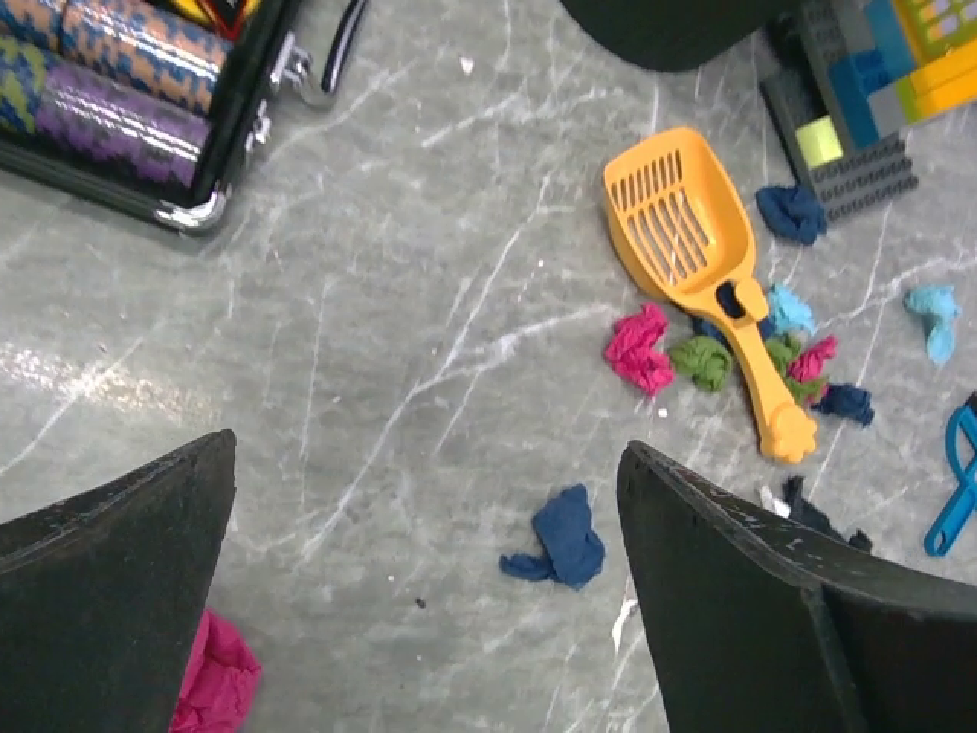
The gap from the gripper tips to the orange slotted scoop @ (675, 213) is around 38 centimetres.
